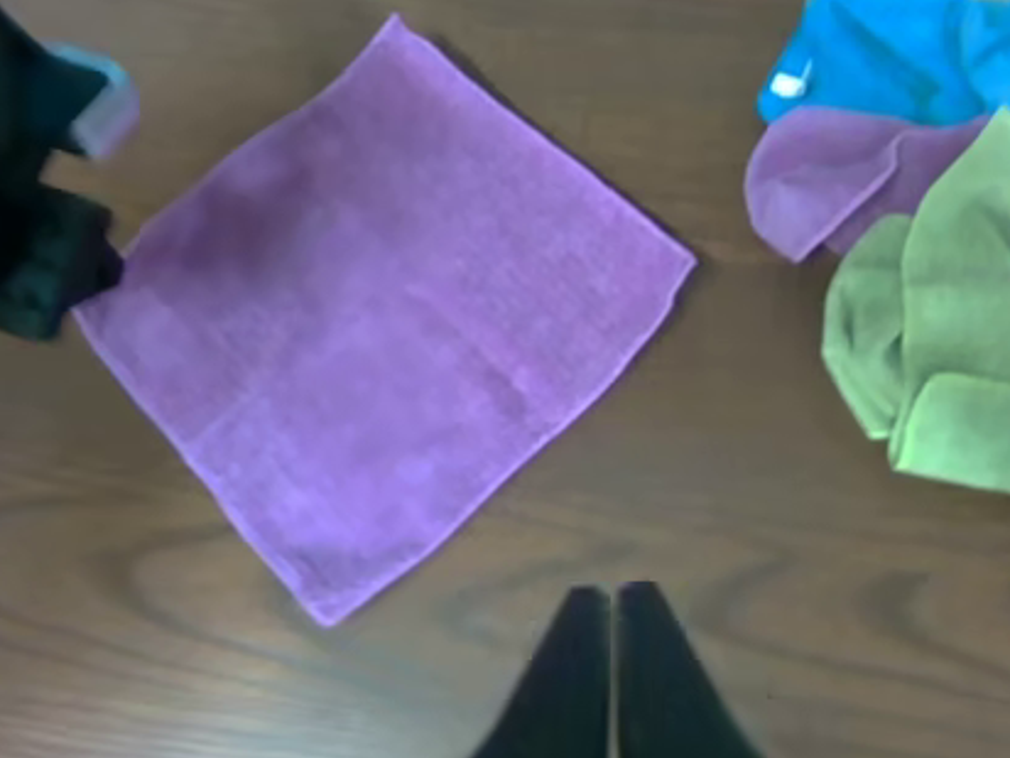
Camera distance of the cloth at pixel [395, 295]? The estimated depth of the cloth at pixel [395, 295] from the camera is 50 cm.
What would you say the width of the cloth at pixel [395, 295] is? For the cloth at pixel [395, 295], the width is 30 cm.
